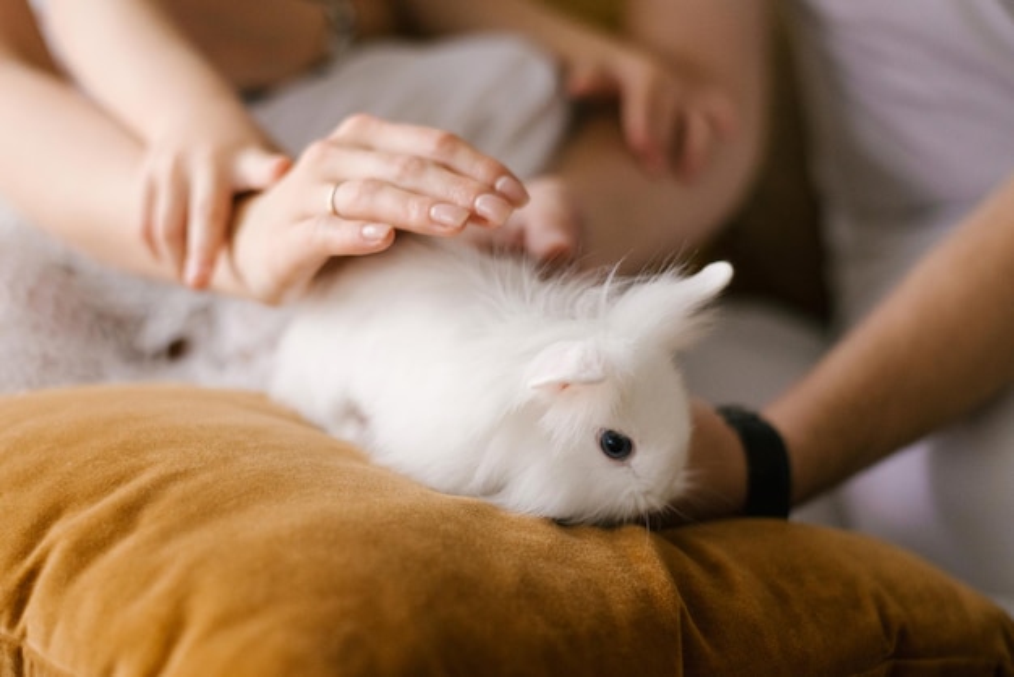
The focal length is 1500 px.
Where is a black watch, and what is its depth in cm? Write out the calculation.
Location: (762, 464)
Edges: (742, 407), (783, 519)
Size in pixels = sqrt((783 - 742)**2 + (519 - 407)**2) = 119 px
Real size ~ 5.9 cm
Depth = focal length * real size / size in pixels = 1500 * 5.9 / 119 = 74.4 cm
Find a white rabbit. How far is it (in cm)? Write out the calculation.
Location: (501, 376)
Edges: (281, 340), (685, 408)
Size in pixels = sqrt((685 - 281)**2 + (408 - 340)**2) = 410 px
Real size ~ 18.3 cm
Depth = focal length * real size / size in pixels = 1500 * 18.3 / 410 = 67.0 cm
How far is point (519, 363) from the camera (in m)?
0.653
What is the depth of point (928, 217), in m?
1.085
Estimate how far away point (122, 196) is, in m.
0.775
